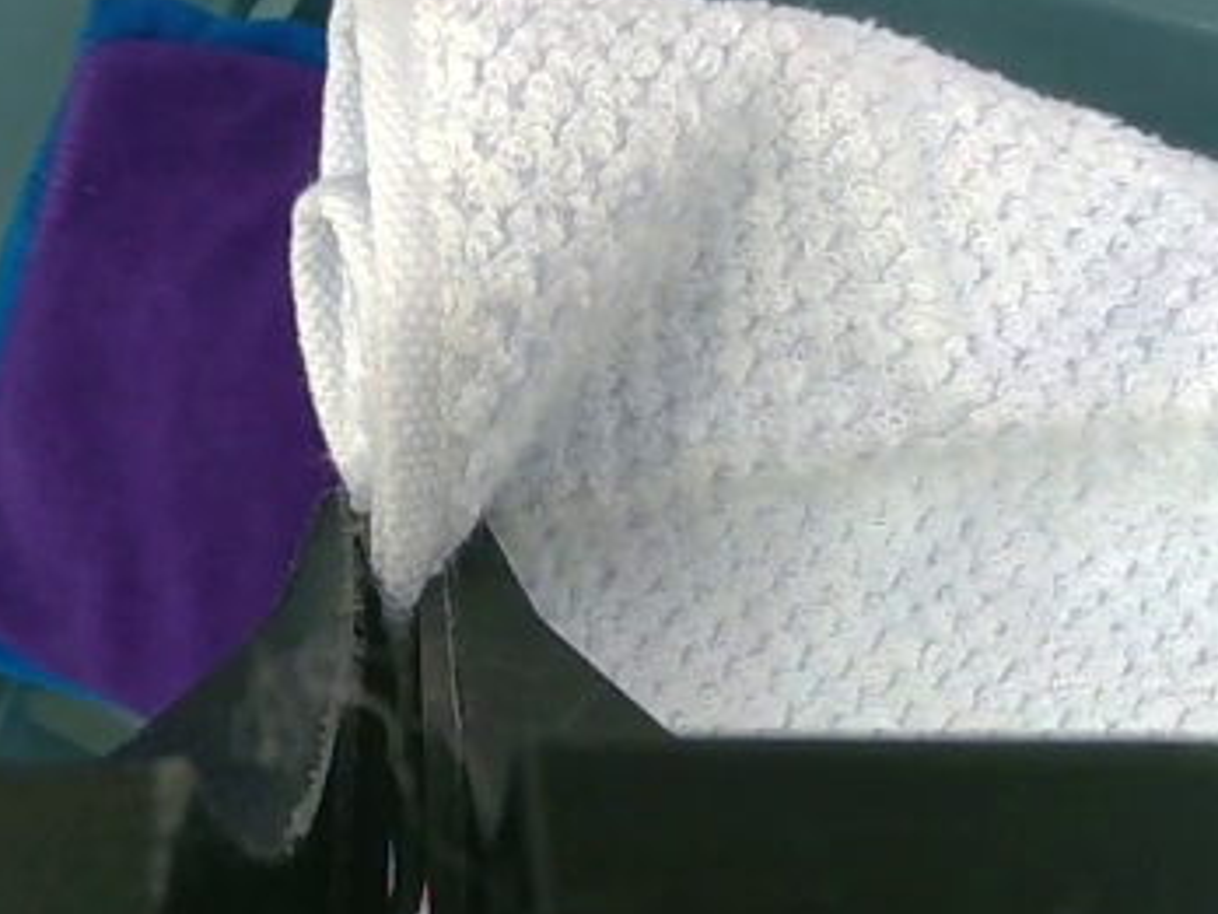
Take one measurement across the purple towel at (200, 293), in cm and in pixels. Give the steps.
True size ≈ 15.1 cm
Endpoints: (65, 678), (283, 61)
Apparent size = sqrt((283 - 65)^2 + (678 - 61)^2) = 654 px
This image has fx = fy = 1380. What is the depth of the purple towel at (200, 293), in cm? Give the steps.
Distance = focal length * true size / apparent size = 1380 * 15.1 / 654 = 31.9 cm
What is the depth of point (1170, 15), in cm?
21.8
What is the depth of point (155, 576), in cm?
30.0
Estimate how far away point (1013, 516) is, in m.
0.163
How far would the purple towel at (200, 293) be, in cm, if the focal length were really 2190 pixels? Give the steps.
Distance = focal length * true size / apparent size = 2190 * 15.1 / 654 = 50.6 cm
